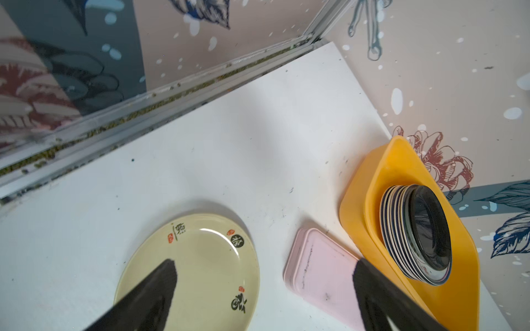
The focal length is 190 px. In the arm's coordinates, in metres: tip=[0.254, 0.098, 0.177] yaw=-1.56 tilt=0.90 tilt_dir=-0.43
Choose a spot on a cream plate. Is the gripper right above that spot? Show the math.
Cream plate: at (208, 246)
Where the gripper would land: (199, 245)
Error right in the image ~ 0.012 m
Error up in the image ~ -0.002 m
Image right, in the arm's axes = (cos(yaw), sin(yaw)) = (cos(-1.56), sin(-1.56)) = (0.011, -1.000)
Image up, in the arm's axes = (-sin(yaw), cos(yaw)) = (1.000, 0.011)
Move = error right * image right + error up * image up = 0.012 * (0.011, -1.000) + (-0.002) * (1.000, 0.011) = (-0.002, -0.012) m
Goal = tip + move = (0.254, 0.098) + (-0.002, -0.012) = (0.252, 0.086) m
Distance to move = sqrt((-0.002)**2 + (-0.012)**2) = 0.012 m
Lined up (within 0.02 m)? 0.012 < 0.02, so yes
